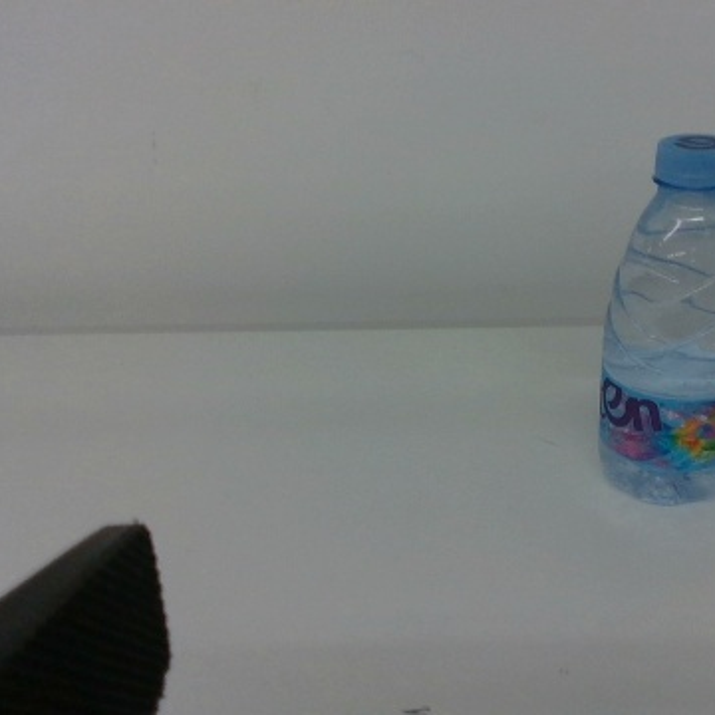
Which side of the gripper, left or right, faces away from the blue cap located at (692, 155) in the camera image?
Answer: left
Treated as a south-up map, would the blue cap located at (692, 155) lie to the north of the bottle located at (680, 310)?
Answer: no
